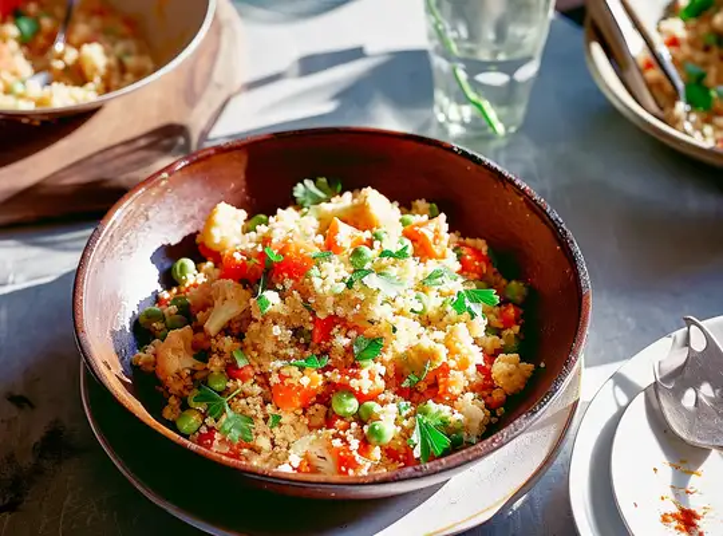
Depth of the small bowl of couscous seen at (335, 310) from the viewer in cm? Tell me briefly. It's about 46.0 cm away.
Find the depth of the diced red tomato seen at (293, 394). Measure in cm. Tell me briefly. It's 44.9 cm away.
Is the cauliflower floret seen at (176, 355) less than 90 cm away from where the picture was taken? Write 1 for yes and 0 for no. 1
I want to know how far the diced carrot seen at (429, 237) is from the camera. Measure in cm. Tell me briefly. Maybe 49.2 cm.
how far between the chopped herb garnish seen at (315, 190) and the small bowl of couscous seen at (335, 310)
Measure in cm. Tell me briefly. 8.1 cm or so.
